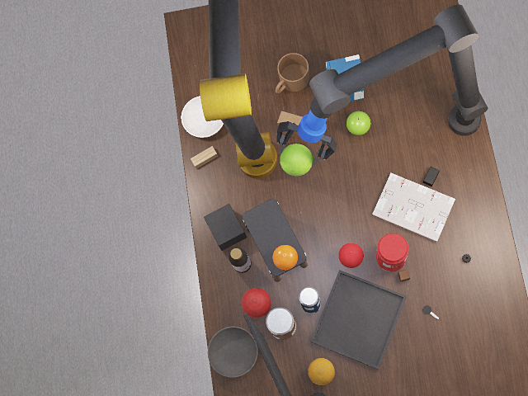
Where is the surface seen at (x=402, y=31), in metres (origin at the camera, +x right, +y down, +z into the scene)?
(0.414, -0.498, 2.711)

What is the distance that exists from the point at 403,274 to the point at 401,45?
74.5 centimetres

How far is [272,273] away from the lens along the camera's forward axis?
2433 millimetres

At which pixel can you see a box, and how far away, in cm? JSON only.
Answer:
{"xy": [225, 227], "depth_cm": 253.3}

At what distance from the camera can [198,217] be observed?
261.7 cm

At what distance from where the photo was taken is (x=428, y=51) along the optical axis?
196.7 centimetres

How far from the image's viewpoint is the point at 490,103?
3454 mm

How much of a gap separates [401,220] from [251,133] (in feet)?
1.940

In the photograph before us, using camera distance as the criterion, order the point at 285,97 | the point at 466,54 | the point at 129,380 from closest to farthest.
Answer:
the point at 466,54 → the point at 285,97 → the point at 129,380

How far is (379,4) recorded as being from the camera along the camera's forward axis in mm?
2743

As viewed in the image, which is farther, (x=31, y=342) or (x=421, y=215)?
(x=31, y=342)

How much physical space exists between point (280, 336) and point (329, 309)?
0.173 m

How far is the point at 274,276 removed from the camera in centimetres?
246.9

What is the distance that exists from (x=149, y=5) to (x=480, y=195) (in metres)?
1.770

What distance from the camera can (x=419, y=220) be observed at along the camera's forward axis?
2.536 meters

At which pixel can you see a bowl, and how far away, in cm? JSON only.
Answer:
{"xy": [197, 120], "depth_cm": 269.4}

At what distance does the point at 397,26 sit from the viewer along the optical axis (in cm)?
271.7

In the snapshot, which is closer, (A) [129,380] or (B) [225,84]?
(B) [225,84]

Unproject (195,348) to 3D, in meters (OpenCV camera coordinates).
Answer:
(-0.252, 0.551, 3.312)
